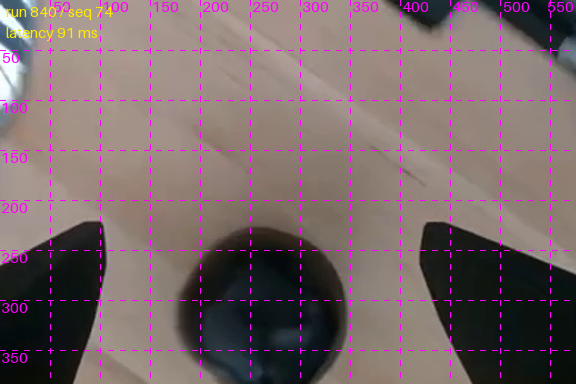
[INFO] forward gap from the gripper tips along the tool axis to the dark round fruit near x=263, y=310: 3.4cm.
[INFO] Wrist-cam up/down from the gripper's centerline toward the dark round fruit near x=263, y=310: Down.
